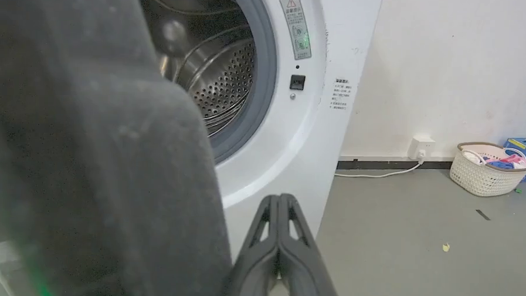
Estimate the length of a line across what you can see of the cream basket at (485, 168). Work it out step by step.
Real span ≈ 28.2 cm
Edge pixels: (454, 159), (521, 180)
Span in pixels = √((521 − 454)² + (180 − 159)²) = 70 px
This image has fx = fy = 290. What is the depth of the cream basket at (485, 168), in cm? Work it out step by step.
Distance from the camera = focal length × real span ÷ span in pixels = 290 × 28.2 ÷ 70 = 116.8 cm
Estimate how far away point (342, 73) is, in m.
0.420
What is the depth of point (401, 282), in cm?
75.8
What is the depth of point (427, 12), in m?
0.916
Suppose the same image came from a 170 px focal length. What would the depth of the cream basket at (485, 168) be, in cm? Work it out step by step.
Distance from the camera = focal length × real span ÷ span in pixels = 170 × 28.2 ÷ 70 = 68.5 cm
